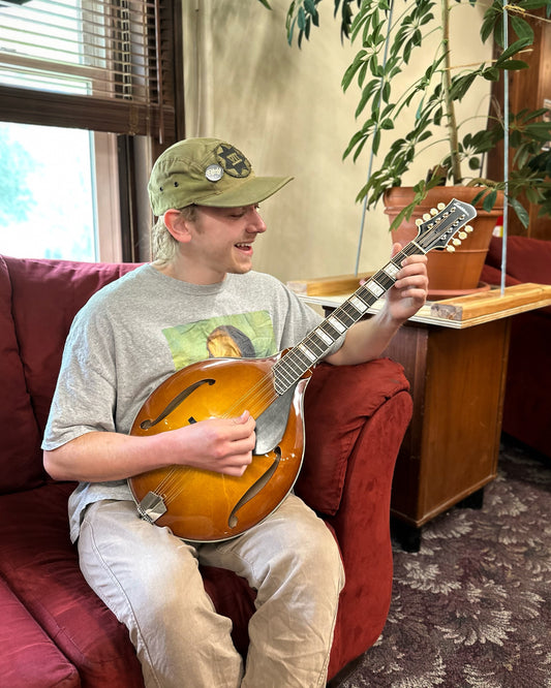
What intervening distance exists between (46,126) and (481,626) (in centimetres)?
176

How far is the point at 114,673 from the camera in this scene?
2.92 feet

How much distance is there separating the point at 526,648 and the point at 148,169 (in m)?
1.67

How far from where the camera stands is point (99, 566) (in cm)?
101

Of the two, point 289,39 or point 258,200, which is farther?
point 289,39

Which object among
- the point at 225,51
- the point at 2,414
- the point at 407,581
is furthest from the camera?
the point at 225,51

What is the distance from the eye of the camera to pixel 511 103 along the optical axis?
10.6 ft

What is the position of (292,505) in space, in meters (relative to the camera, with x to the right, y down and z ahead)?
(0.03, 0.32, 1.17)

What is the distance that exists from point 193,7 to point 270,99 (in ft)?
1.29

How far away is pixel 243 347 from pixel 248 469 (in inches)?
11.8

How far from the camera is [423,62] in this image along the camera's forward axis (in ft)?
8.79

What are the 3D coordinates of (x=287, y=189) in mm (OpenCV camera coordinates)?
(47, -580, 2240)

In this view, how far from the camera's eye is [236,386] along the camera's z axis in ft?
3.73

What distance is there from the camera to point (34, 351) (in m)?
1.39

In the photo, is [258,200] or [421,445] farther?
[421,445]

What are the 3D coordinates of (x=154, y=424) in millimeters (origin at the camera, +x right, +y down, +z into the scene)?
(-222, 147, 1094)

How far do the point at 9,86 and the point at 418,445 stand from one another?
1.47 m

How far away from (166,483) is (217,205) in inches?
20.7

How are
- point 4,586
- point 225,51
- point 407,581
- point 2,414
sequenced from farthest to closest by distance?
point 225,51
point 407,581
point 2,414
point 4,586

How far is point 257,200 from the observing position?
1.14 meters

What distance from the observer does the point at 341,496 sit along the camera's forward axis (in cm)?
121

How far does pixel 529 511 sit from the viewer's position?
203 centimetres

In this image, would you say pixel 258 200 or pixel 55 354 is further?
pixel 55 354
